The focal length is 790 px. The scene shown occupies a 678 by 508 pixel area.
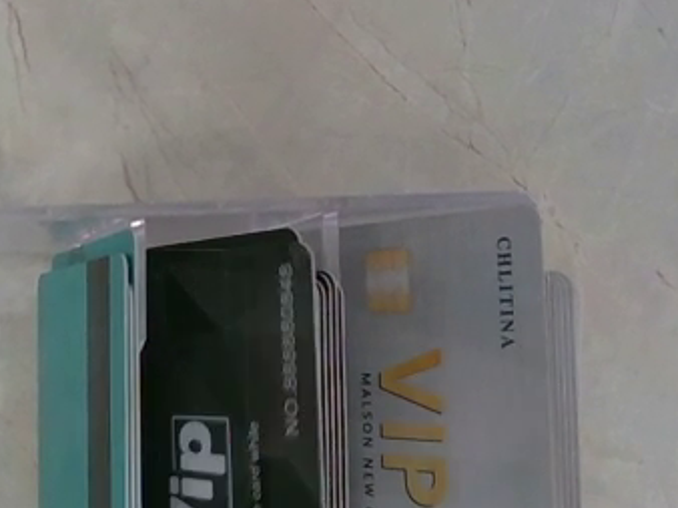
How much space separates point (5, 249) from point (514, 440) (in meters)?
0.12

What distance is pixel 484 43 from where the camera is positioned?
0.21 metres

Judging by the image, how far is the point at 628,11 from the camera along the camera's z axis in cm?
21.8

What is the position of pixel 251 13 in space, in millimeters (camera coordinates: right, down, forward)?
(-22, -59, 196)

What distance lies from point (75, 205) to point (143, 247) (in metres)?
0.06

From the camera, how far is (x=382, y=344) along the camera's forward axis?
0.13 m

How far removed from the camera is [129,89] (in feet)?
0.61

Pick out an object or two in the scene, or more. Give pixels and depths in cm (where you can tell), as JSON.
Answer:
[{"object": "small clear box", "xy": [247, 233]}, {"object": "silver VIP card", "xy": [448, 384], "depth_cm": 13.2}, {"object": "teal card", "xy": [67, 404], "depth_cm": 15.2}, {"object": "black VIP card", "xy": [237, 444], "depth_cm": 12.9}]

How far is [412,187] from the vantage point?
200mm

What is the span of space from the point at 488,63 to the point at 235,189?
7.3cm

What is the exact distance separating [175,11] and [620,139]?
0.12 metres

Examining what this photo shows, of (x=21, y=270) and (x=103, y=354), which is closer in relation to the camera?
(x=103, y=354)

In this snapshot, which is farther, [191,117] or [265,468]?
[191,117]

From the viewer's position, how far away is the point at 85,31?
0.19 m

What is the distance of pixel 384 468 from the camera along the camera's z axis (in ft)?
0.44

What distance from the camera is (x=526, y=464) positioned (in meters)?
0.13

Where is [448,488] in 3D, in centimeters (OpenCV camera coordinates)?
(1.8, 3.9, 13.1)

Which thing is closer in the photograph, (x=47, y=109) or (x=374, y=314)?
(x=374, y=314)
